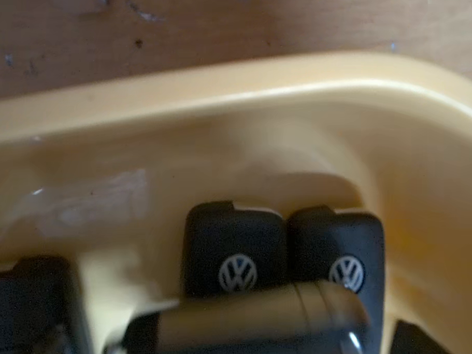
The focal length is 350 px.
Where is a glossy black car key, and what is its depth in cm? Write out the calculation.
Location: (234, 240)
Edges: (183, 251), (284, 244)
Apparent span = √((284 - 183)² + (251 - 244)²) = 101 px
Physical span ≈ 3.0 cm
Depth = focal length × physical span / apparent span = 350 × 3.0 / 101 = 10.4 cm
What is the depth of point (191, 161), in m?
0.117
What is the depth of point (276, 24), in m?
0.120
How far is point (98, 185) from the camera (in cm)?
11.4
